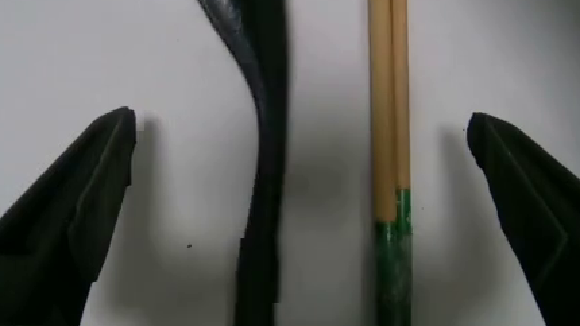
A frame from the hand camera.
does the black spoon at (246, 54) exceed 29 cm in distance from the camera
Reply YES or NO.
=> NO
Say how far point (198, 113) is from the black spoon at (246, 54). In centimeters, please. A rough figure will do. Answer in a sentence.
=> In the real scene, point (198, 113) and the black spoon at (246, 54) are separated by 3 cm, point to point.
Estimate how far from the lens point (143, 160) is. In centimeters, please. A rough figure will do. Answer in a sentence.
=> In this image, the depth of point (143, 160) is roughly 15 cm.
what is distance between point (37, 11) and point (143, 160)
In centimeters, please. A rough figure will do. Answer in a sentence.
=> A straight line from point (37, 11) to point (143, 160) would be 6 cm long.
